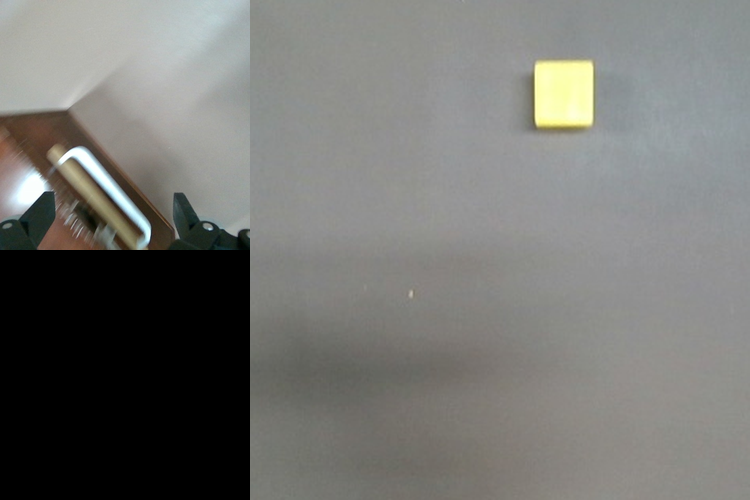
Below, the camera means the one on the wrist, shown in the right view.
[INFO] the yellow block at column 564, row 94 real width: 52 millimeters
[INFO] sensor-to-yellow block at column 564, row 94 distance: 512 millimeters
